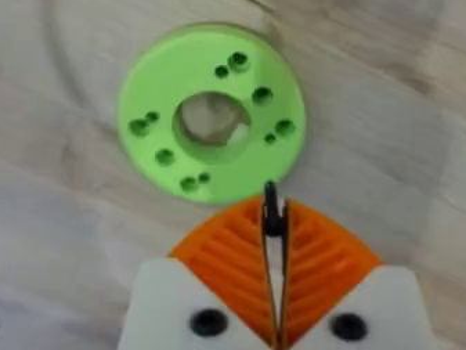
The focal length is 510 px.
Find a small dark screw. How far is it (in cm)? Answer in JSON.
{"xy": [209, 323], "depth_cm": 14.4}
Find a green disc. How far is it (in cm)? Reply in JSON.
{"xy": [212, 57], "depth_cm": 21.9}
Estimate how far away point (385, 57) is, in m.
0.243
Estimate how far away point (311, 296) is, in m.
0.162
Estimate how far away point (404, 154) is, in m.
0.273
